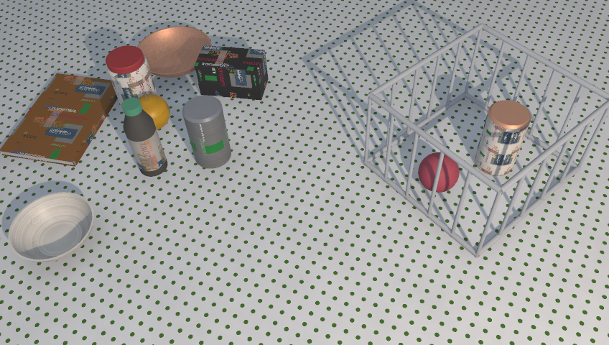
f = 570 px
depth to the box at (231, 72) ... 108.3 centimeters
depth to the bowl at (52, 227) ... 94.4 centimeters
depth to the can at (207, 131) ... 94.2 centimeters
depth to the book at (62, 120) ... 109.3 centimeters
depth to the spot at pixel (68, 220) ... 95.2 centimeters
